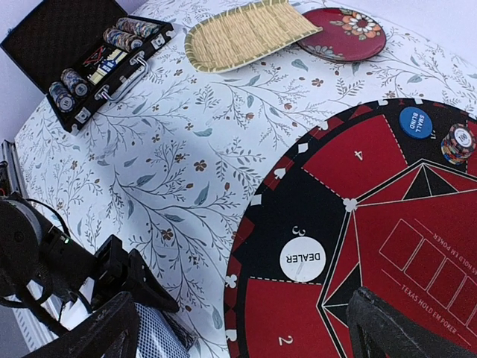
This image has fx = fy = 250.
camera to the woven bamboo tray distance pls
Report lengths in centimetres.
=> 40
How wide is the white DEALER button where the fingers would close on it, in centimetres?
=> 5
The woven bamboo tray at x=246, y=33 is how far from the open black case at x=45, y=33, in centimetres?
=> 51
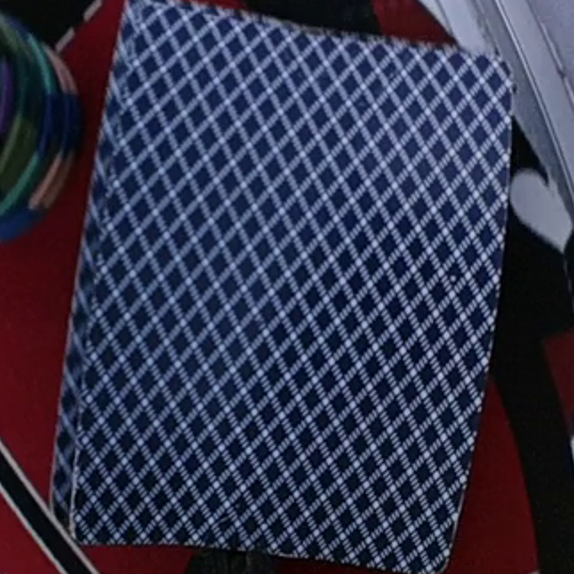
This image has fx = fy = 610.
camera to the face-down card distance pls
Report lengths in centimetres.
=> 9
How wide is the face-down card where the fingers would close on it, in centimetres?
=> 6
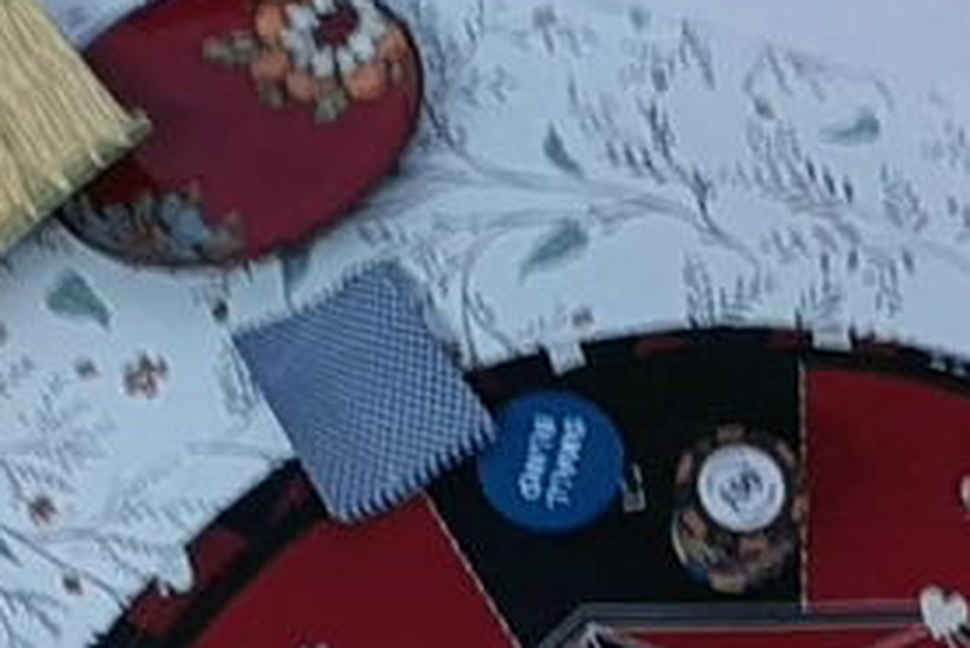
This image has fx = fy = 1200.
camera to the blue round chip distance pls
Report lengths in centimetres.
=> 38
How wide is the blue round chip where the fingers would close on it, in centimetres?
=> 5
